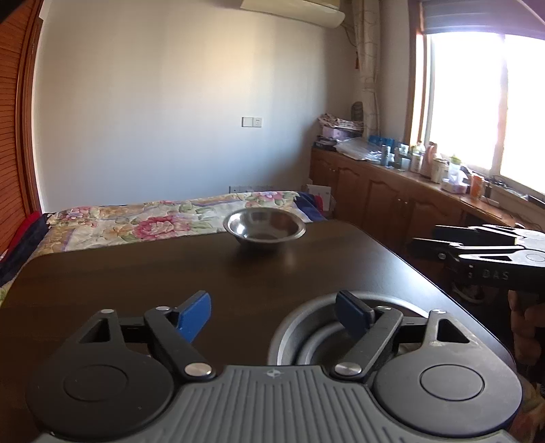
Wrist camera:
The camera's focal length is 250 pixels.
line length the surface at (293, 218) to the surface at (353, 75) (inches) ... 89.7
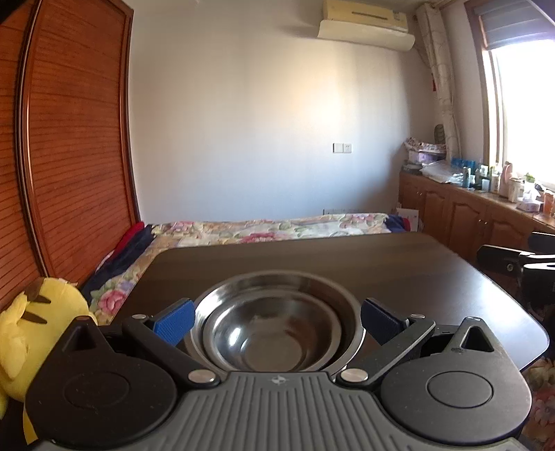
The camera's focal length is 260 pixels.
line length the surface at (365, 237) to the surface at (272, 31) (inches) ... 83.0
